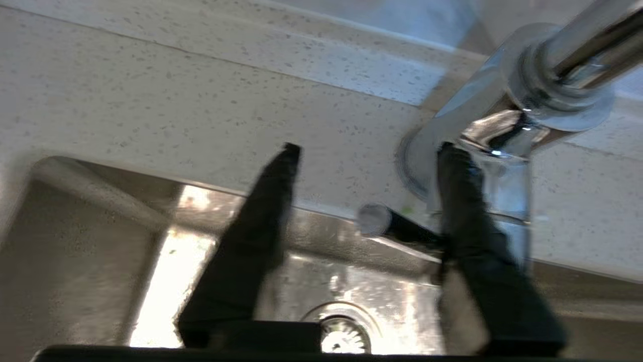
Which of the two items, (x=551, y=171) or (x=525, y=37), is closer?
(x=525, y=37)

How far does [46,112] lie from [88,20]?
0.07 metres

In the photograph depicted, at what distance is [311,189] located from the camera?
0.21 metres

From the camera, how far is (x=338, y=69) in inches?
8.24

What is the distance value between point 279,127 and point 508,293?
0.17m

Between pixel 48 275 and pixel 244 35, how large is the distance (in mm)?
221

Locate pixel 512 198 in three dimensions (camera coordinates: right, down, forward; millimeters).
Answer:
(79, 5, 135)

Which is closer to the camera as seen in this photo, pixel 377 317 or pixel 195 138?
pixel 195 138

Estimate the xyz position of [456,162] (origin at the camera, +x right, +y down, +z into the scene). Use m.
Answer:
(0.051, -0.009, 0.122)

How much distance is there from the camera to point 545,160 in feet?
0.77

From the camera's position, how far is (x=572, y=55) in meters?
0.10

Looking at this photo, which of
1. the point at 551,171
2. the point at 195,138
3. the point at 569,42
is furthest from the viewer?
the point at 551,171

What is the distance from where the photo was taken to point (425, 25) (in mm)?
177

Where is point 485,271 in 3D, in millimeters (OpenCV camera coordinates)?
(41, 21, 82)

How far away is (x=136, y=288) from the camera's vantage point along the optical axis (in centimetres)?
36.2

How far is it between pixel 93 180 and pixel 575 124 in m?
0.28

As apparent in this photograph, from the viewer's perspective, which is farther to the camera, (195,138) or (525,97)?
(195,138)

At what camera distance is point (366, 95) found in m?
0.23

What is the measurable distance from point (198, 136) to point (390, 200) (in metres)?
0.13

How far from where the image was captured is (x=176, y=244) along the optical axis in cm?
38.6

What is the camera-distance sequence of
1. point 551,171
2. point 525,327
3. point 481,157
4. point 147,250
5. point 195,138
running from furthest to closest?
point 147,250 → point 551,171 → point 195,138 → point 481,157 → point 525,327

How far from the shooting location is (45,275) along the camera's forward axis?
23.4 cm

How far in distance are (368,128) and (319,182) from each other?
0.05 meters
